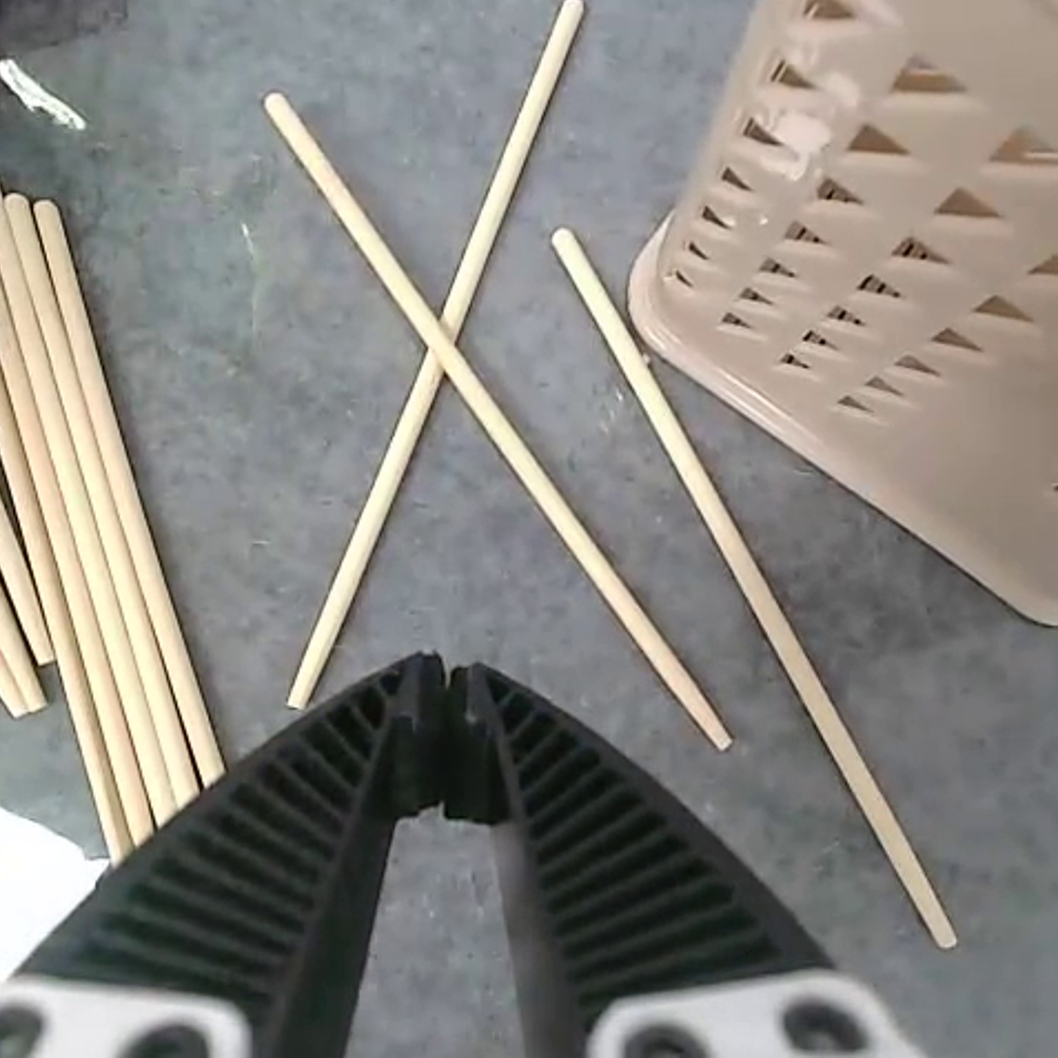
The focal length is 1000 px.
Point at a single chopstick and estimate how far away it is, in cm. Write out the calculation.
Position in the image: (748, 582)
Endpoints: (559, 228), (951, 947)
Size in the image = √((951 - 559)² + (947 - 228)²) = 819 px
Actual size ≈ 19.8 cm
Depth = focal length × actual size / size in the image = 1000 × 19.8 / 819 = 24.2 cm
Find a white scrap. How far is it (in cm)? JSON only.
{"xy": [3, 883], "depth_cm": 23.4}
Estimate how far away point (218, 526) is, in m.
0.246
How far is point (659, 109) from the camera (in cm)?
26.4
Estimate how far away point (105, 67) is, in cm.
26.1
